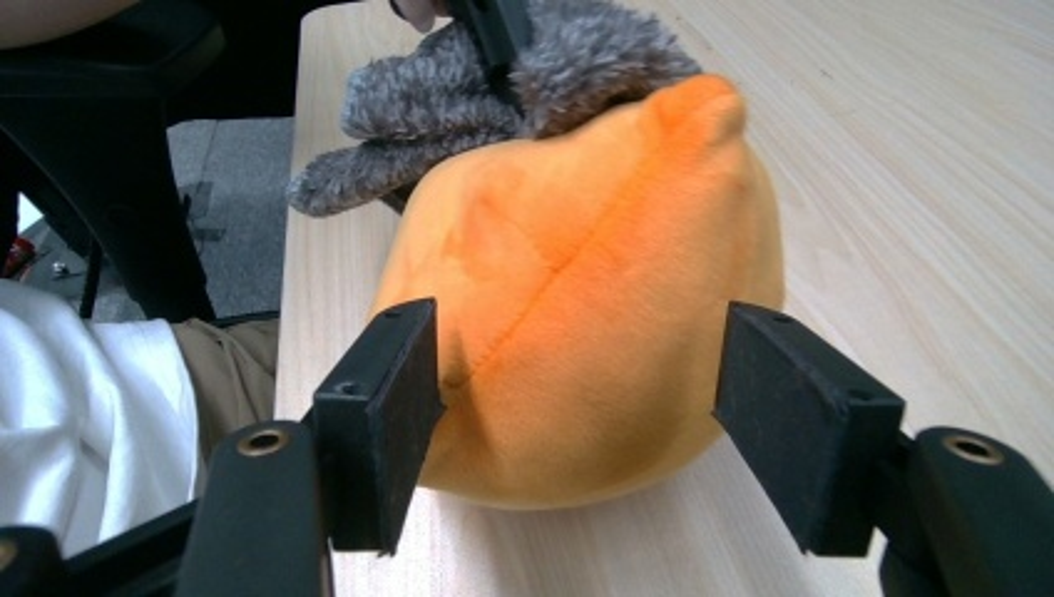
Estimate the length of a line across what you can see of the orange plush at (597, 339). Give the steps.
Real size ≈ 9.3 cm
Endpoints: (531, 139), (646, 484)
Size in the image = √((646 - 531)² + (484 - 139)²) = 364 px
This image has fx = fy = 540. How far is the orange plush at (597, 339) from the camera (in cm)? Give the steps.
Distance from the camera = focal length · real size / size in the image = 540 · 9.3 / 364 = 13.8 cm
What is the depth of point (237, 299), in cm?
114.0
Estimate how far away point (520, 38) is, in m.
0.15
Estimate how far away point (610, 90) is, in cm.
14.4
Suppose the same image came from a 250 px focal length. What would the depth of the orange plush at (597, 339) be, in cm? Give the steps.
Distance from the camera = focal length · real size / size in the image = 250 · 9.3 / 364 = 6.4 cm
